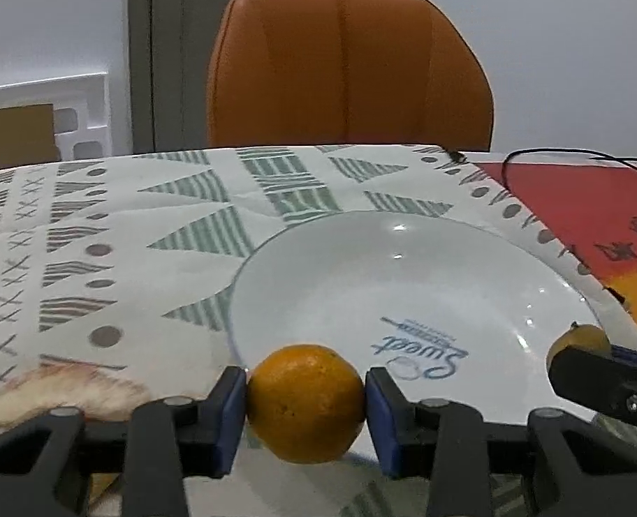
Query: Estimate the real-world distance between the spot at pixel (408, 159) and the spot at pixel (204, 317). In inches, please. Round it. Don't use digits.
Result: Thirteen inches.
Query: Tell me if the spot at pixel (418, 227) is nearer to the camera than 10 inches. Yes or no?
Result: No.
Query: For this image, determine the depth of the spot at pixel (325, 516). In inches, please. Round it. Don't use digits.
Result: Eight inches.
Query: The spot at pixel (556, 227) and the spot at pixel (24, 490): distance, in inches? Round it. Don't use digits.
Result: Nineteen inches.
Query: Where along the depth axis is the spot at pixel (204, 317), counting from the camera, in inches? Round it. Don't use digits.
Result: Twelve inches.
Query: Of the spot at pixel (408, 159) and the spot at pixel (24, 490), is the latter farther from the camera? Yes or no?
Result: No.
